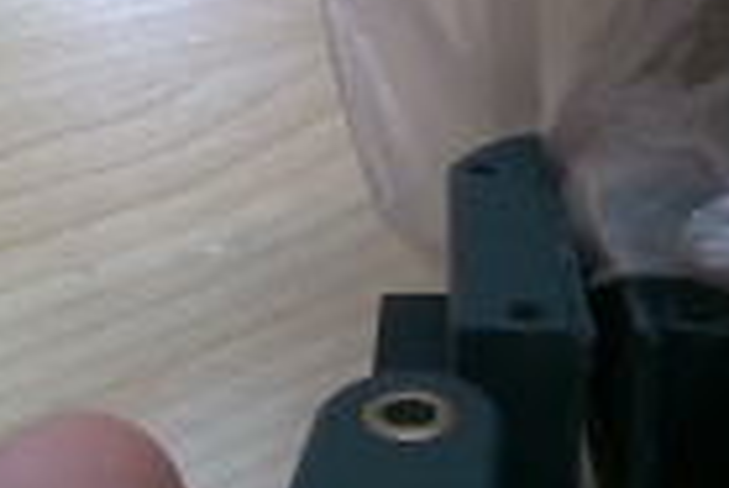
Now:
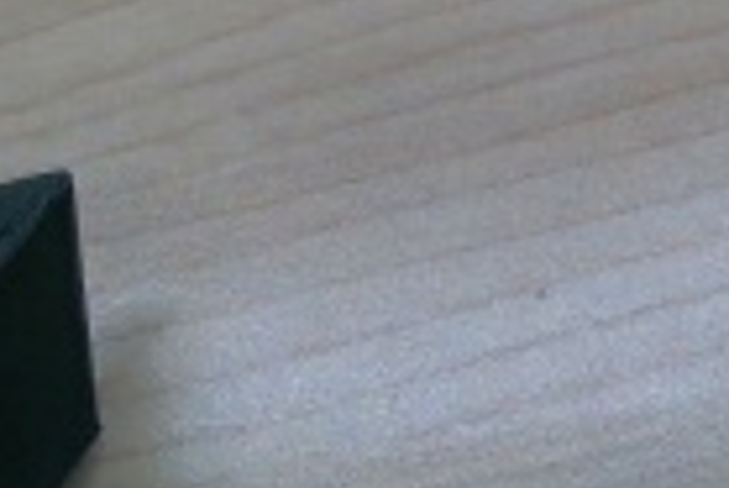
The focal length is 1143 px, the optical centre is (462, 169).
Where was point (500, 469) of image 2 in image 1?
out of view
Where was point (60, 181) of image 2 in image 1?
on the gripper
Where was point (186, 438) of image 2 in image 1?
out of view
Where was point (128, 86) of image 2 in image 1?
out of view
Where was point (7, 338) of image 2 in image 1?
on the gripper
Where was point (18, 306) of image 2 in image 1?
on the gripper
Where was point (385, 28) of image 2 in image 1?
out of view
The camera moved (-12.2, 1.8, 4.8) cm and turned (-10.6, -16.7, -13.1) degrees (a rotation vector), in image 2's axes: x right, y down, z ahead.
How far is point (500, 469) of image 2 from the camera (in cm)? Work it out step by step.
In image 1: out of view, so can't triangulate
Estimated depth ≈ 10.2 cm
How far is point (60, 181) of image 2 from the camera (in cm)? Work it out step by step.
In image 1: it moves with the camera, so can't triangulate
Estimated depth ≈ 8.6 cm
